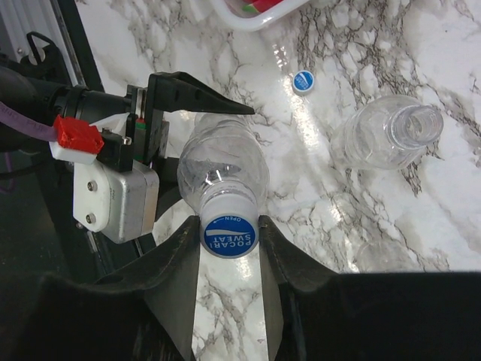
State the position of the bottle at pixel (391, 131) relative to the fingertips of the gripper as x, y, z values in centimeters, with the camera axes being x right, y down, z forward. (11.2, -5.6, 5.9)
